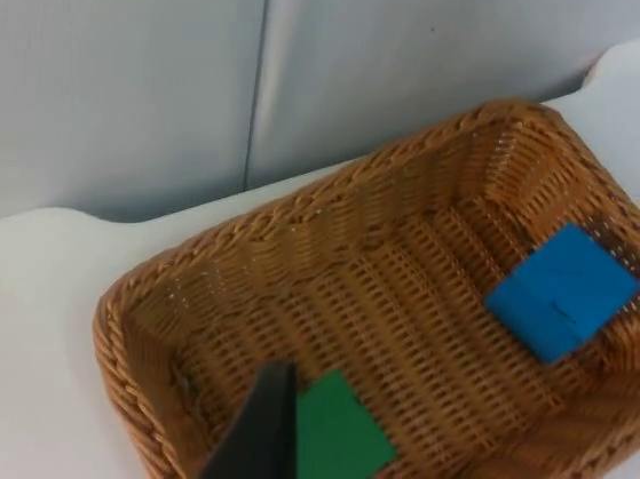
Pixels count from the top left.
Which half of a mirrored copy of this photo contains the blue cube at pixel (567,289), right or left?
left
Of the two sideways gaps around the blue cube at pixel (567,289), is the gap to the left border the larger one?
yes
